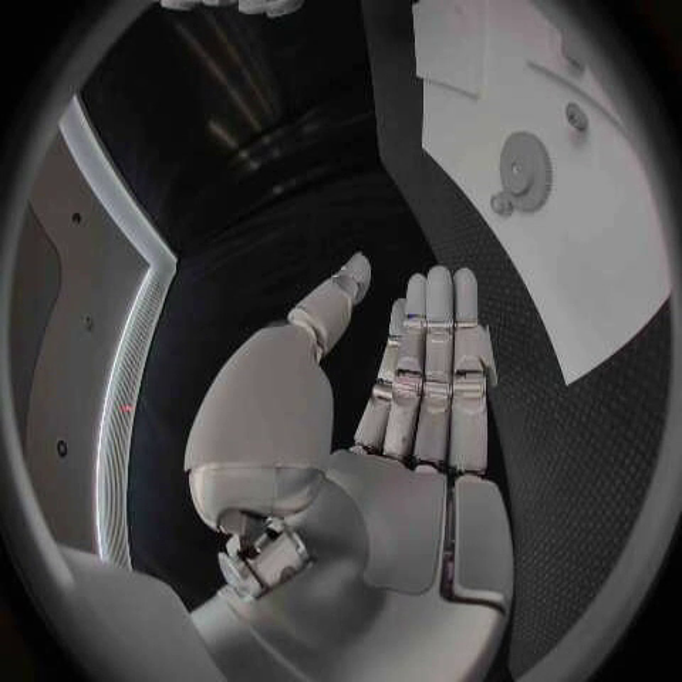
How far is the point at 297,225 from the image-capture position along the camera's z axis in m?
1.034

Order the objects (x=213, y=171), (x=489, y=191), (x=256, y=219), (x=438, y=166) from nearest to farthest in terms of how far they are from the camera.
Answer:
(x=489, y=191)
(x=438, y=166)
(x=213, y=171)
(x=256, y=219)

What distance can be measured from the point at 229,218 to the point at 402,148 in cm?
126.8

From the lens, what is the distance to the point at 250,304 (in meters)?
0.886

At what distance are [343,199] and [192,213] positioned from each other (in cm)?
106.6

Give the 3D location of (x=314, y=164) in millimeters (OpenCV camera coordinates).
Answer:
(-178, -865, 970)

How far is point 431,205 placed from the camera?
33.1 cm

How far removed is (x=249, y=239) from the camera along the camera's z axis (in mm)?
1087

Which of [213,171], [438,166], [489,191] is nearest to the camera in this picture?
[489,191]

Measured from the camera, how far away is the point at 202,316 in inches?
36.63

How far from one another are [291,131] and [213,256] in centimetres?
83.9

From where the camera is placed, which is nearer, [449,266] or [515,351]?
[515,351]

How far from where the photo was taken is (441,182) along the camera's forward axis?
26.4 centimetres

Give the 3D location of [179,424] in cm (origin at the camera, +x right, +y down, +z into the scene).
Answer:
(-79.1, 32.1, 68.9)

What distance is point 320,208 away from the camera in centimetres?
105.4

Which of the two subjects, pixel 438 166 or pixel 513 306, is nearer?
pixel 513 306

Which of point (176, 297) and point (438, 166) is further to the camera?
point (176, 297)

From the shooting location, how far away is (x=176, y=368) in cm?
80.9

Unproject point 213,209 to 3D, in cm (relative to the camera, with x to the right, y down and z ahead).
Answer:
(-90.4, -73.2, 102.8)

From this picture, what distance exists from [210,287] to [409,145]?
3.894 feet

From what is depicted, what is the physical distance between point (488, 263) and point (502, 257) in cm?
3.2

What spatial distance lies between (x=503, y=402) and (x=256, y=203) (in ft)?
4.803

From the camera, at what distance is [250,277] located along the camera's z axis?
955 mm
